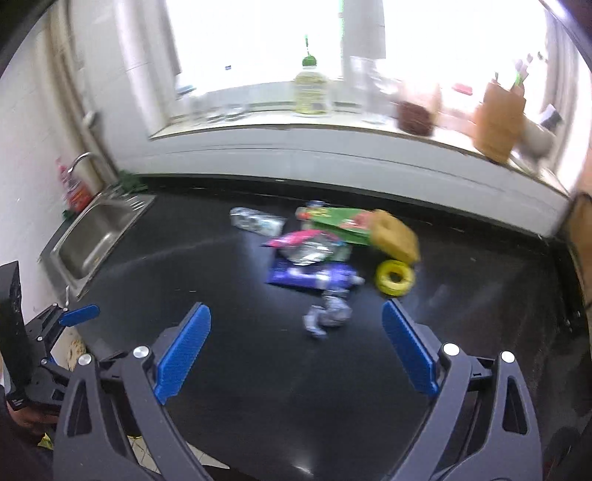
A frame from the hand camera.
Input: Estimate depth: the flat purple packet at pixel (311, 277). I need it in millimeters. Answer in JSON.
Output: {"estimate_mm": 351}
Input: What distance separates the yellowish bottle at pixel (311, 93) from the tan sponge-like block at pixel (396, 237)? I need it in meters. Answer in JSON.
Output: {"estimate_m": 0.300}
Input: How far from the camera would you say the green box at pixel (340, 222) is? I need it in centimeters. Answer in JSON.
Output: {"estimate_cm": 37.2}
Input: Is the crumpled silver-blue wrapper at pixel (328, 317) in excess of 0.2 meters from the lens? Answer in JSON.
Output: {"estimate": true}
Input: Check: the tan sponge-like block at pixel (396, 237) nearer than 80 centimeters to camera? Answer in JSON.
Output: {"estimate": true}
